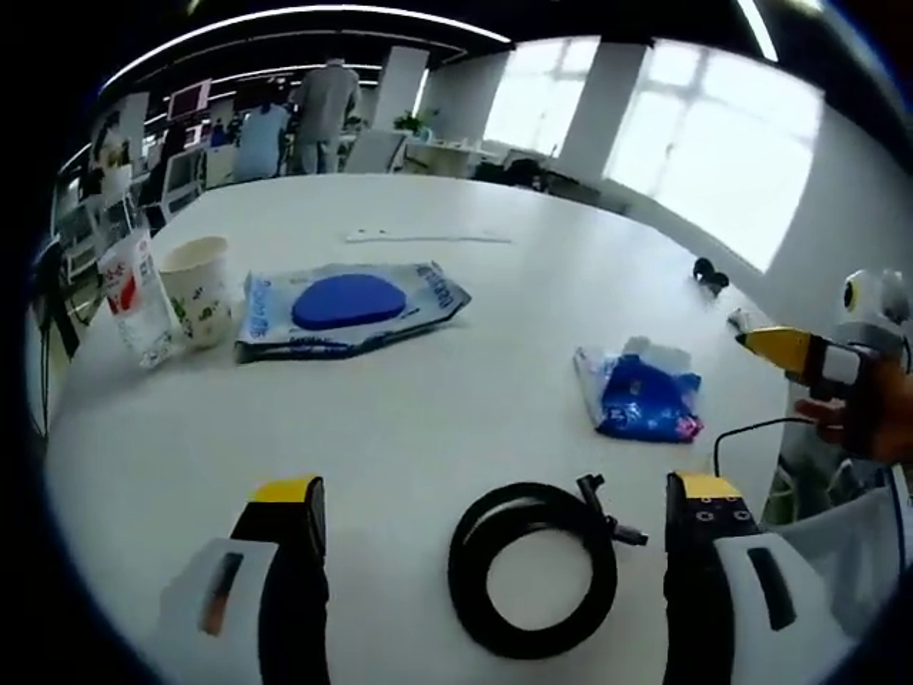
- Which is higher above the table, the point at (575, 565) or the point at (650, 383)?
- the point at (650, 383)
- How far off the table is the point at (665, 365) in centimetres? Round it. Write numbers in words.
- four centimetres
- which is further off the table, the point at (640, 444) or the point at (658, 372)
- the point at (658, 372)
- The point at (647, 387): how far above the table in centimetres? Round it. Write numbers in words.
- two centimetres
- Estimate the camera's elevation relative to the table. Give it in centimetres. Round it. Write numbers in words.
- seventeen centimetres
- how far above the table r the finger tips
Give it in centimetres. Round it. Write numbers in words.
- six centimetres
